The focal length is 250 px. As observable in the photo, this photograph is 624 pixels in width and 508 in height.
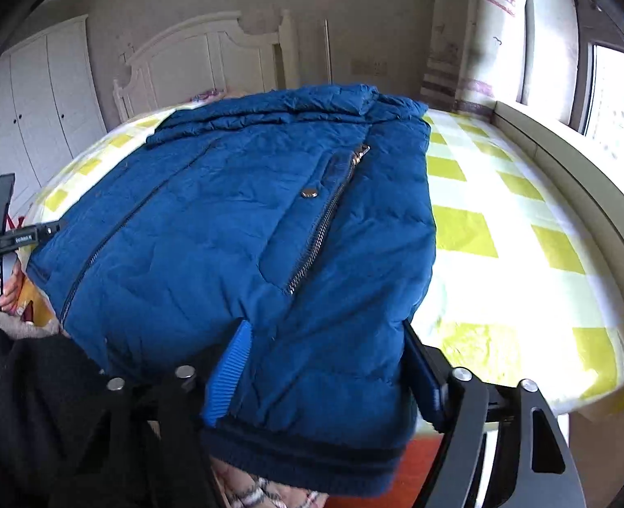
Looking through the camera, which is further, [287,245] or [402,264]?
[287,245]

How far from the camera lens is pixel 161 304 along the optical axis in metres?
0.124

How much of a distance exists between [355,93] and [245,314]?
0.336 meters

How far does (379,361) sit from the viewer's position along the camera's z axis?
0.090 meters

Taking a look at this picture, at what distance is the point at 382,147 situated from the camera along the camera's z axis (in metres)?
0.231

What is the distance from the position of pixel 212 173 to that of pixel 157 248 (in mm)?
118

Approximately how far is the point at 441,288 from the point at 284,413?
10.0 cm

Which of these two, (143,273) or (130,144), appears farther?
(130,144)

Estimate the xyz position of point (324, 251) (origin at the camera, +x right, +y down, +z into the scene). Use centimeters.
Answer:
(0.7, -0.1, 14.0)

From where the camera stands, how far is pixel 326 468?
0.210ft

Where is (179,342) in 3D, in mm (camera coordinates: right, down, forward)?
(-67, 44, 109)

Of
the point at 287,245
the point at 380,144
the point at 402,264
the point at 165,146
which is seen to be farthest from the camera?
the point at 165,146

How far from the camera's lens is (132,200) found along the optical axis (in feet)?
0.760

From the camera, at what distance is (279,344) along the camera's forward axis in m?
0.105

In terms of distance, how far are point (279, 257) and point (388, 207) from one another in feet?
0.255

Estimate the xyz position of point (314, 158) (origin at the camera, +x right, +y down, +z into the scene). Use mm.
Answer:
(2, -92, 231)

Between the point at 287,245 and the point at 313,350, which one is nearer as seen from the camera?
the point at 313,350

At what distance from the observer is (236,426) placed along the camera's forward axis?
77 mm

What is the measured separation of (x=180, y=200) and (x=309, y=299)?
0.543 ft

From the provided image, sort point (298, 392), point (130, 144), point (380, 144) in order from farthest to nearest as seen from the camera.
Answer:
1. point (130, 144)
2. point (380, 144)
3. point (298, 392)

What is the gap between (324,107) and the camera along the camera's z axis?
307 millimetres

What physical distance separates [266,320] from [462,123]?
473mm

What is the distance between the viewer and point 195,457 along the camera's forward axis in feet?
0.125
